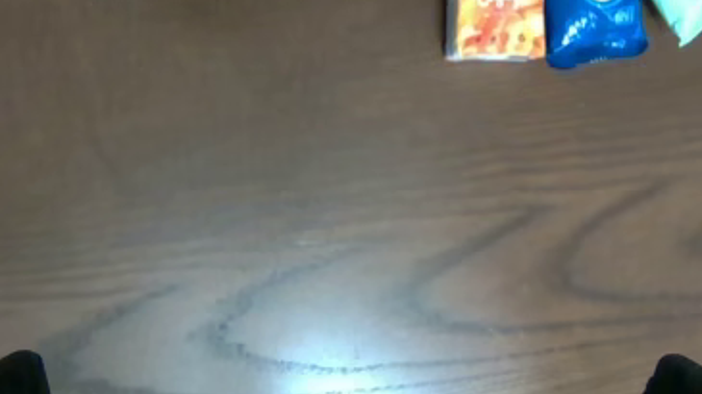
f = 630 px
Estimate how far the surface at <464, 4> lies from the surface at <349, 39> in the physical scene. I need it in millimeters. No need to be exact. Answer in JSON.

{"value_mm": 67}

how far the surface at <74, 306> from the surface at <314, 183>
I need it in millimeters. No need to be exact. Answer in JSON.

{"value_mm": 150}

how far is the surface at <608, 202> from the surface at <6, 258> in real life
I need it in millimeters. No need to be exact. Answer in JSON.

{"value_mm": 351}

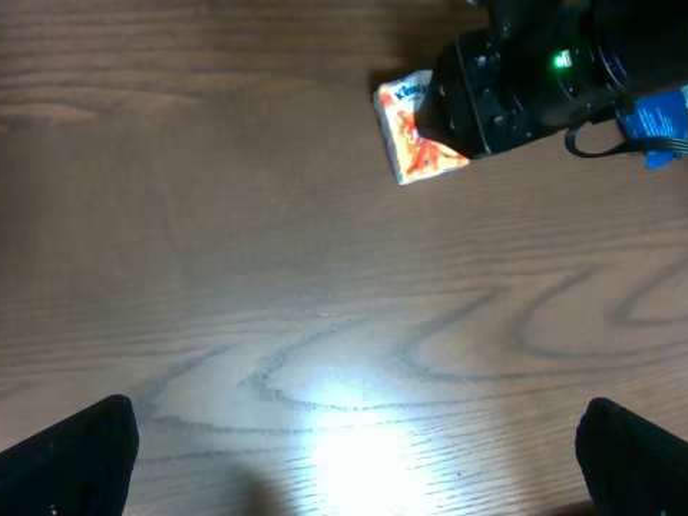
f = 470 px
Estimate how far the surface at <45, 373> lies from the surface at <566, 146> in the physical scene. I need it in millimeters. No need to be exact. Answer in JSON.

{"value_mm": 428}

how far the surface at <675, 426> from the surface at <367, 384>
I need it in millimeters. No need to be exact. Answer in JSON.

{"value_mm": 287}

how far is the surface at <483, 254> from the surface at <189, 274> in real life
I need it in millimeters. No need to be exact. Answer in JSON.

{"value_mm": 231}

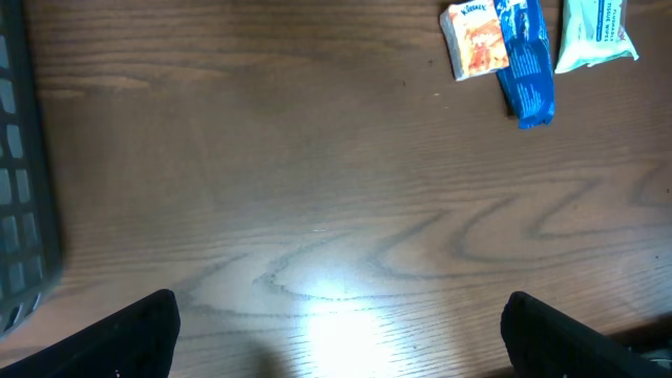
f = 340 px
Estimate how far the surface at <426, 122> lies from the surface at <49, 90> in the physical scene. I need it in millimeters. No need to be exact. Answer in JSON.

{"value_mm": 373}

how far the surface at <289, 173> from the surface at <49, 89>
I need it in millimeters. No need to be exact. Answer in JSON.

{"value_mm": 239}

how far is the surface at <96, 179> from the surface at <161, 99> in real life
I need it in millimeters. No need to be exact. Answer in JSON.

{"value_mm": 100}

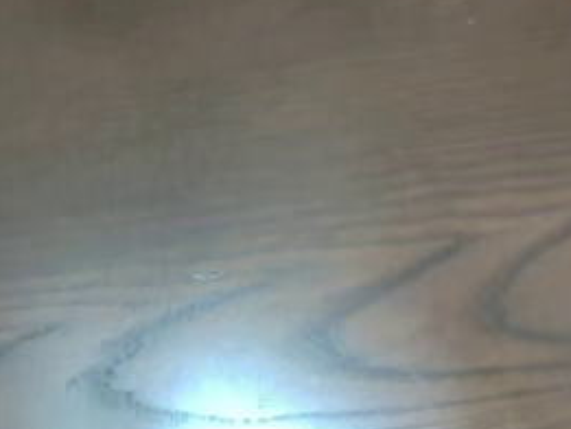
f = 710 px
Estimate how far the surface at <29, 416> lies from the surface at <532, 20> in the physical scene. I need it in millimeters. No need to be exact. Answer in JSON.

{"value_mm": 329}

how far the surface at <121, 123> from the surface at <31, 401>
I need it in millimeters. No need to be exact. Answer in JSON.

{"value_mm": 144}

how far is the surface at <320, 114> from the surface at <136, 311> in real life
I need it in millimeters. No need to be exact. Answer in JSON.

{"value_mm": 136}

